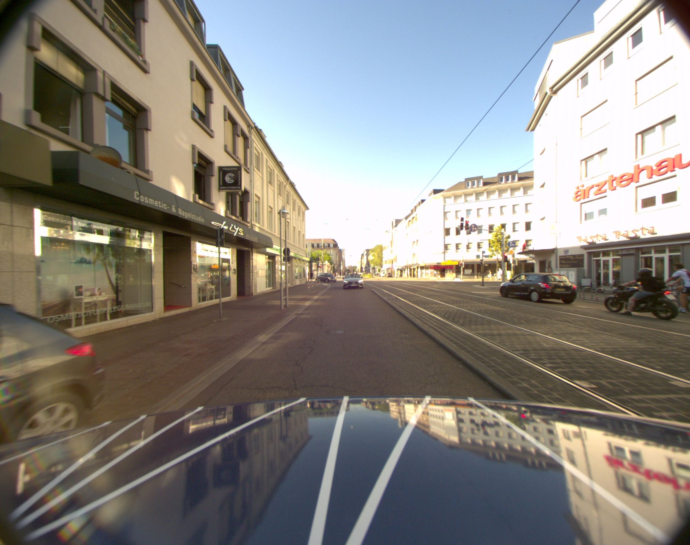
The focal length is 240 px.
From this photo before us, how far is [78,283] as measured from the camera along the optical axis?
620 centimetres

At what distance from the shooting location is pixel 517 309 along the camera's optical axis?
1032 centimetres

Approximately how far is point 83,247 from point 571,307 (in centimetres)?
1847

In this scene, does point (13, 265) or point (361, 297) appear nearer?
point (13, 265)

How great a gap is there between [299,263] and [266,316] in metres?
21.0

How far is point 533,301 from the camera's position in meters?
11.9

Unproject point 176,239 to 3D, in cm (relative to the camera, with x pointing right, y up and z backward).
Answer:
(-673, 141, -958)

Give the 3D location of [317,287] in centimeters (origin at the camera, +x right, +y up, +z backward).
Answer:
(-320, -131, -2707)

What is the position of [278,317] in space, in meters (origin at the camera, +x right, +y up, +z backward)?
(-2.64, -1.63, -9.37)

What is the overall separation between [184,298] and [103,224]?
374cm

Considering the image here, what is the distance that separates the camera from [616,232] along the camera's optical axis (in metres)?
15.2

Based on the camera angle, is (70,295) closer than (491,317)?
Yes

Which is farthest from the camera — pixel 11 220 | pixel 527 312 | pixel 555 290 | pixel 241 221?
pixel 241 221

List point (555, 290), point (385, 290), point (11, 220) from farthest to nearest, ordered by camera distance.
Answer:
point (385, 290), point (555, 290), point (11, 220)

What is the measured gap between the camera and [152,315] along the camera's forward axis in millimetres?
7842

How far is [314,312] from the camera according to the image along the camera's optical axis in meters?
10.5

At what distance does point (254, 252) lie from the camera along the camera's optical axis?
53.1 feet

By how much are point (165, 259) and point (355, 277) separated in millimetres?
17550

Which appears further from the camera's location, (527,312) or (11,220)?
(527,312)

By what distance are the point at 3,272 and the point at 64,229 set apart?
5.97ft

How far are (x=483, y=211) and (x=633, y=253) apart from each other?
1266 inches

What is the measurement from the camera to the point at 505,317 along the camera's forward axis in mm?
8309

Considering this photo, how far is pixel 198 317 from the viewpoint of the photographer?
9078mm
